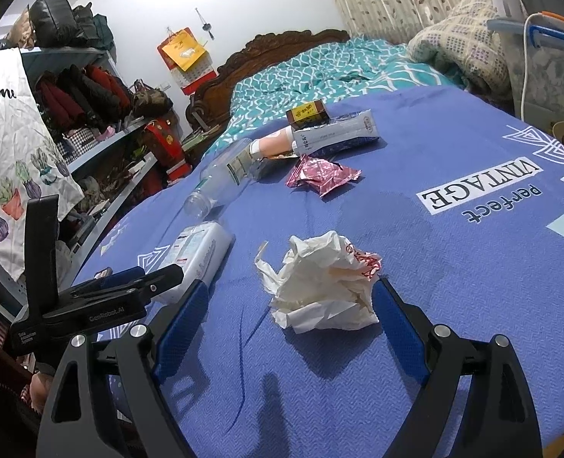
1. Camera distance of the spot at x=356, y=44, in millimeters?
roughly 1503 mm
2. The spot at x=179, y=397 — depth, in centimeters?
roughly 14.1 cm
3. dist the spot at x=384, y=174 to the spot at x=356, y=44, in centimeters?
roughly 204.4 cm
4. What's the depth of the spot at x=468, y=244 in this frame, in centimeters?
roughly 13.5 cm
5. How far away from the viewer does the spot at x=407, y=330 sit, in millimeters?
roughly 72 mm
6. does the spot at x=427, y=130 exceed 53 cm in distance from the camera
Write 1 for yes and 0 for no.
0
